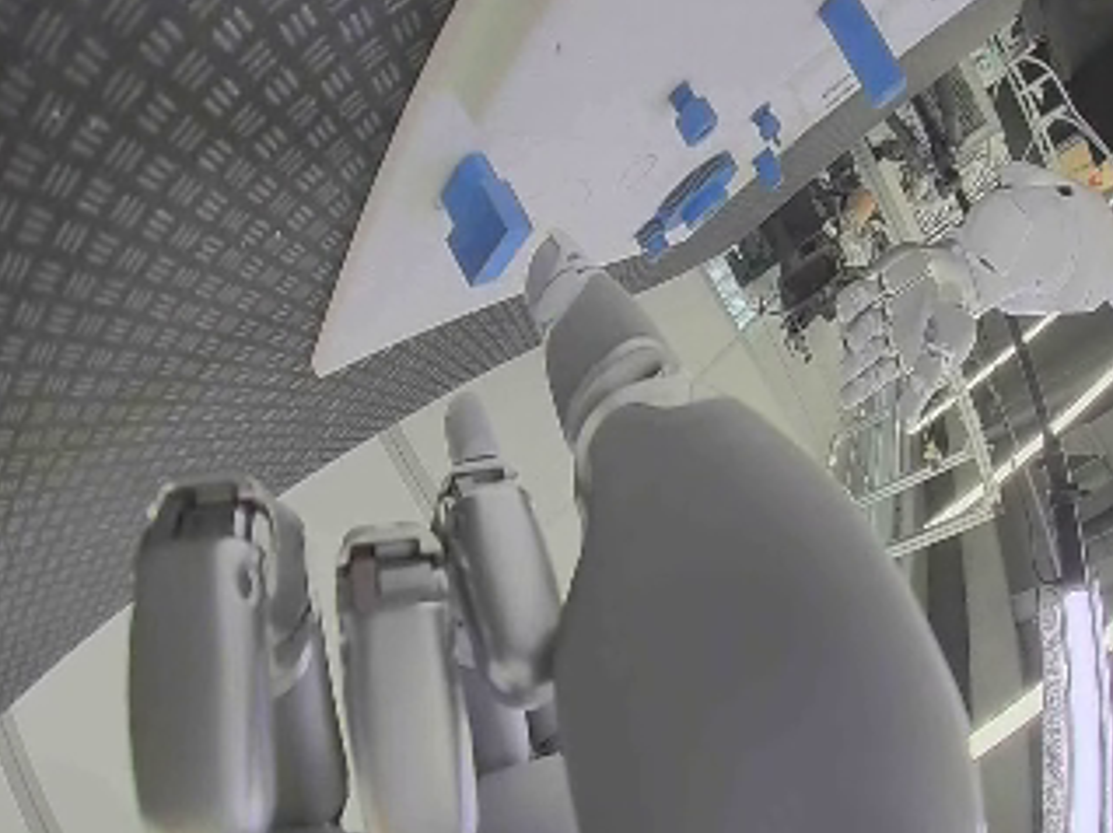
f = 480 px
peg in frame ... Yes.
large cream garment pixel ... No large cream garment in this image.
